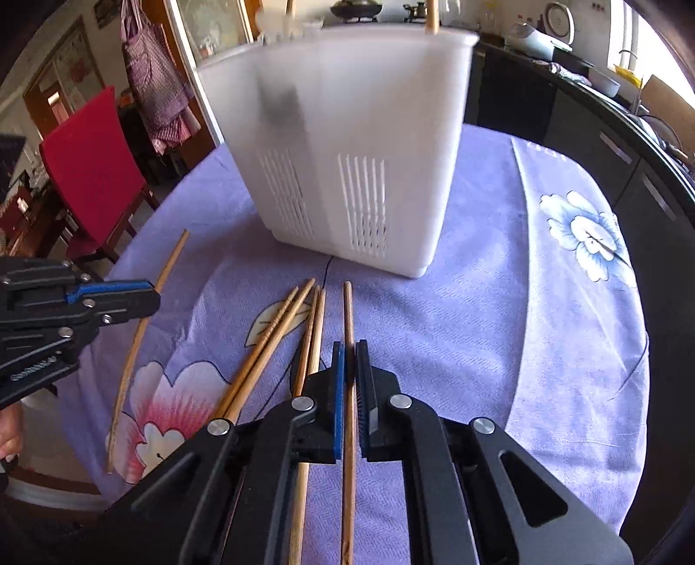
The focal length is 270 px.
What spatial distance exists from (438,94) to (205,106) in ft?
3.989

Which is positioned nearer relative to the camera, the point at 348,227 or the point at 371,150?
the point at 371,150

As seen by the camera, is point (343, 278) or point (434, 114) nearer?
point (434, 114)

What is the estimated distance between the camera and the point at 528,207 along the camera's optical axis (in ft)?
0.714

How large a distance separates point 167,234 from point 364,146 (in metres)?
0.261

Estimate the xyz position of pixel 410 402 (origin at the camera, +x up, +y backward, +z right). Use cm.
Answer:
(-3.5, -7.4, 2.0)

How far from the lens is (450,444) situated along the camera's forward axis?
2.45 inches

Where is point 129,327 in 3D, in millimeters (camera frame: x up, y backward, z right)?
(-39, -196, -209)

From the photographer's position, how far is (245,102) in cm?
10.6

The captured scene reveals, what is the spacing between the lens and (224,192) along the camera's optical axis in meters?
0.280

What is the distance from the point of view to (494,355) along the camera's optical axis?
15.2cm

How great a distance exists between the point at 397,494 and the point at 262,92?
223mm

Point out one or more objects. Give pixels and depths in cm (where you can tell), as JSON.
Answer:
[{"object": "red chair", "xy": [91, 143]}, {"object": "white slotted utensil holder", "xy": [357, 143], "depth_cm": 10.9}]

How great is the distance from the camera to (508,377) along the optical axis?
14.3 centimetres

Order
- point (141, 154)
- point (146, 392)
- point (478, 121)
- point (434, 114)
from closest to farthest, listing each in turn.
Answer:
point (434, 114)
point (146, 392)
point (478, 121)
point (141, 154)

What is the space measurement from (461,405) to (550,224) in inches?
7.90

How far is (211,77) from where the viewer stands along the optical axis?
0.310 feet

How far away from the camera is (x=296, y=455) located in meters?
0.060
